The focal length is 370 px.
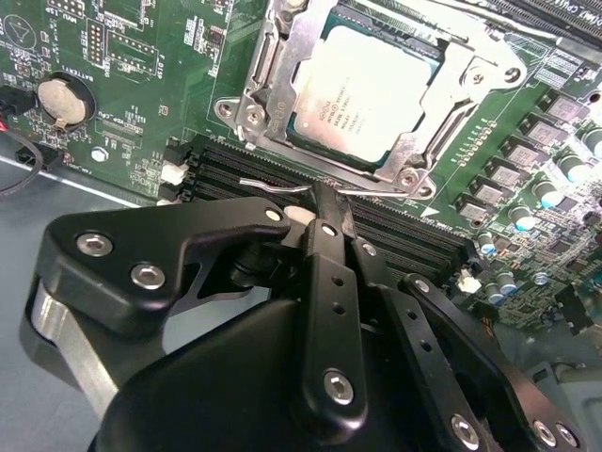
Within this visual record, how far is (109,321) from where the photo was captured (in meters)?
0.066

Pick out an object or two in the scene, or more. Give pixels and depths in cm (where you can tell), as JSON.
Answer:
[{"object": "cpu", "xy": [362, 90], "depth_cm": 13.7}, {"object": "thin wire lever", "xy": [253, 183]}]

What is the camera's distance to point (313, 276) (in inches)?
3.54

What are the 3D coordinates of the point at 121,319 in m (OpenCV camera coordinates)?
(-0.032, 0.017, 0.066)

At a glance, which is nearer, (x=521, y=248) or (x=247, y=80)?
(x=247, y=80)

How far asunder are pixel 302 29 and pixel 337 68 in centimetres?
1.8

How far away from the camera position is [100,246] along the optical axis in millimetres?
70

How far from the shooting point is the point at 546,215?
17.0 cm

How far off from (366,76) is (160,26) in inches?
3.12

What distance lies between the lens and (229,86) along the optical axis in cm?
15.0

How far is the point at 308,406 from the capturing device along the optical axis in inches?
2.32

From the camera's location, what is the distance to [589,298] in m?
0.190

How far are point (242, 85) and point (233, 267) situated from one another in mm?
81

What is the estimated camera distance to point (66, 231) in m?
0.070

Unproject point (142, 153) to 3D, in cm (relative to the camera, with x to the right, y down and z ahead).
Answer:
(-7.5, -3.4, 17.6)

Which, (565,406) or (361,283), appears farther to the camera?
(565,406)

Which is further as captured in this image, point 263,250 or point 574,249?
point 574,249

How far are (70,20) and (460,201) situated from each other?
0.177 metres
